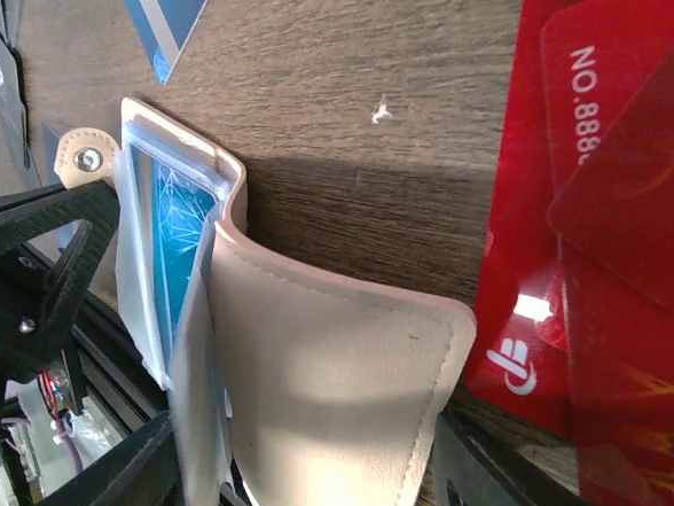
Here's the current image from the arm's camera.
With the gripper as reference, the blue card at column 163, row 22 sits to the left.
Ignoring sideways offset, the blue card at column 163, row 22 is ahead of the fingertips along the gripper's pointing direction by 83mm.
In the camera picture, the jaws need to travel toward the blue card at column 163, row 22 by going up.
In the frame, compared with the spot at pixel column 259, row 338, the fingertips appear lower.
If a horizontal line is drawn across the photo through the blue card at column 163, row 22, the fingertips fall below it.
